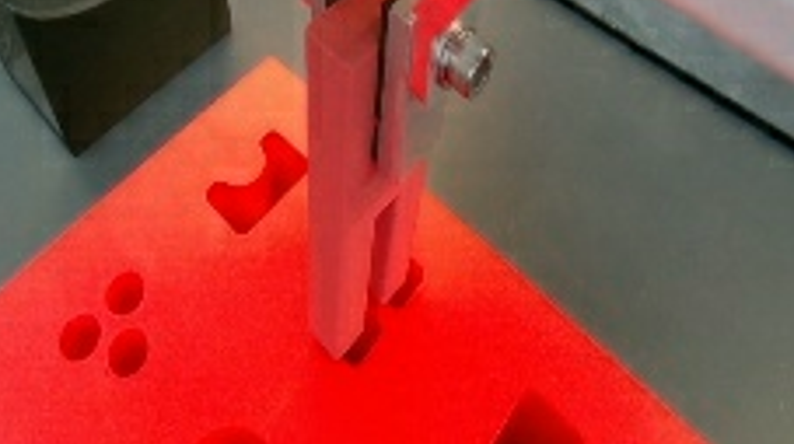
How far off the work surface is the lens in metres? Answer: About 0.233 m.
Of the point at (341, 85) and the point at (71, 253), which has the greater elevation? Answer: The point at (341, 85).
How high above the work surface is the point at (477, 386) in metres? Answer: About 0.051 m.
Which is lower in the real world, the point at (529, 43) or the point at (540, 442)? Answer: The point at (529, 43).
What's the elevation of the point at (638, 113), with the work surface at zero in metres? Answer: About 0.000 m.
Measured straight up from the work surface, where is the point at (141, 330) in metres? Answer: About 0.052 m.
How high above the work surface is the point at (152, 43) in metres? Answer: About 0.025 m.
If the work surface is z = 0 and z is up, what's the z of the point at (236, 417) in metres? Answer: About 0.052 m.
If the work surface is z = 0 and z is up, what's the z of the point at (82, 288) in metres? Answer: About 0.052 m.
